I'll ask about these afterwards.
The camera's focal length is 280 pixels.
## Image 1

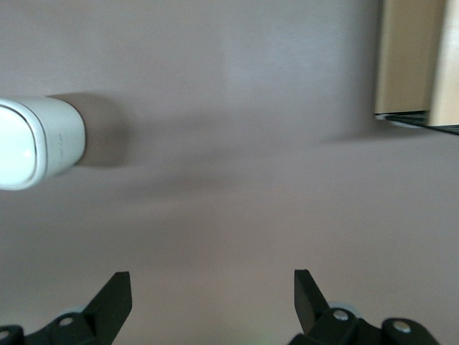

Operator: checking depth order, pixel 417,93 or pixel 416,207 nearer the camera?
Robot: Pixel 417,93.
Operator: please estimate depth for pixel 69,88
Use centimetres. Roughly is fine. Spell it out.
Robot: Forty-eight centimetres.
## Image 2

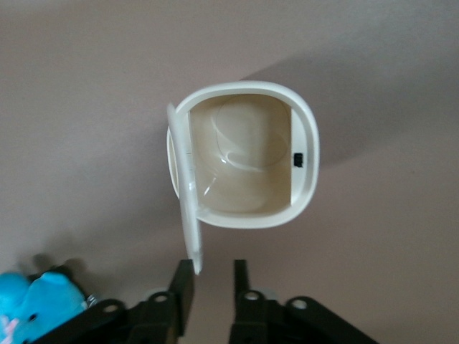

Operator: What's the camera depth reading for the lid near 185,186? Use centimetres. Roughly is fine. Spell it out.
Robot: Twenty-five centimetres.
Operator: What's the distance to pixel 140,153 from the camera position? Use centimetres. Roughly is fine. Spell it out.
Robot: Forty centimetres.
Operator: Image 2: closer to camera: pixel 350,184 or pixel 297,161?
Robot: Pixel 297,161.
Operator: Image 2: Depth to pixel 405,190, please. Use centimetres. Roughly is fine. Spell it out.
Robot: Thirty-six centimetres.
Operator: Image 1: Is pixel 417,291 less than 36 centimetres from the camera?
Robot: No.
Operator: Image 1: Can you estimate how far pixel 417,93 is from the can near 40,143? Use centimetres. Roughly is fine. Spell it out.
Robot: Fifty-two centimetres.
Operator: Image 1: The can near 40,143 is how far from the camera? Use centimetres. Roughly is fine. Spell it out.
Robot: Thirty-nine centimetres.
